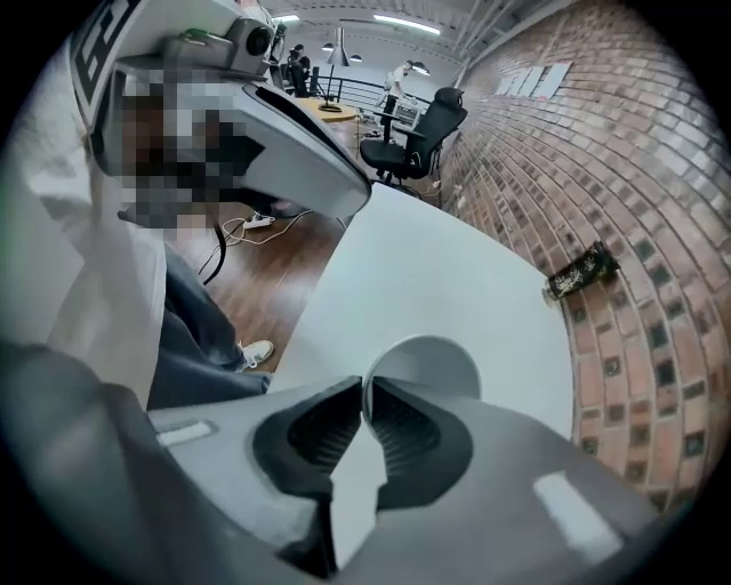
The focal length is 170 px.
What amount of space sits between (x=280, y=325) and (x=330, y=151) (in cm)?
95.3

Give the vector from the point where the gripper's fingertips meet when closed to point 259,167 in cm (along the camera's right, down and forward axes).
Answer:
(-3.8, -10.5, -5.0)

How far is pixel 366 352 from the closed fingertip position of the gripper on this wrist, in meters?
0.088

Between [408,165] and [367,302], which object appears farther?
[408,165]

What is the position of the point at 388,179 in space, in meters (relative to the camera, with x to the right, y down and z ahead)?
(0.209, -1.066, 1.499)

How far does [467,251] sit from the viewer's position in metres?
0.316

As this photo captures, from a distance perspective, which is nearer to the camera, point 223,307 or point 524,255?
point 524,255

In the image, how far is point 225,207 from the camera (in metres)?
1.170

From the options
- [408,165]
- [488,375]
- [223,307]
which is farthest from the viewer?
[408,165]

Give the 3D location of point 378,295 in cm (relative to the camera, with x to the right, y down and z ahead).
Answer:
(1.5, 0.7, 22.9)

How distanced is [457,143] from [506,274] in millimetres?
2745

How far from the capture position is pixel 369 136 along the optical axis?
257.1 centimetres

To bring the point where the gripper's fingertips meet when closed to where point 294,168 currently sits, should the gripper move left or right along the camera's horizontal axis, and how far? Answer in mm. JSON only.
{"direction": "left", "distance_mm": 24}

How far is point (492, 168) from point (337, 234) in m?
1.237

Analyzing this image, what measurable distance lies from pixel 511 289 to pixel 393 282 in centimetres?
27.5

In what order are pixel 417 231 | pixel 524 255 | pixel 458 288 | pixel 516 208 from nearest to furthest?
pixel 458 288
pixel 417 231
pixel 524 255
pixel 516 208

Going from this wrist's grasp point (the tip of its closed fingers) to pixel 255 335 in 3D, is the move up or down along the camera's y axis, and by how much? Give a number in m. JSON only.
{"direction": "down", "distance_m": 0.191}

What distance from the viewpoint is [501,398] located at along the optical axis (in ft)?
0.643

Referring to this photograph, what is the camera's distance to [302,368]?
6.65 inches

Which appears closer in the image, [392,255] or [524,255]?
[392,255]

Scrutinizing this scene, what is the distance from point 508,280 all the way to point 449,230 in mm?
173

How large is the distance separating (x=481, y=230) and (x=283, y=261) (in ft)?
4.128

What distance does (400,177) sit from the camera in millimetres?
1361

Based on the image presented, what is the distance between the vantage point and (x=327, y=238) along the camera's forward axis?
1.203 meters

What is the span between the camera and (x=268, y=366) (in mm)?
757

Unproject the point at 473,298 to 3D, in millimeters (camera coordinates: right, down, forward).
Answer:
(180, 15, 265)

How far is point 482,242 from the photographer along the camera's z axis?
0.344m
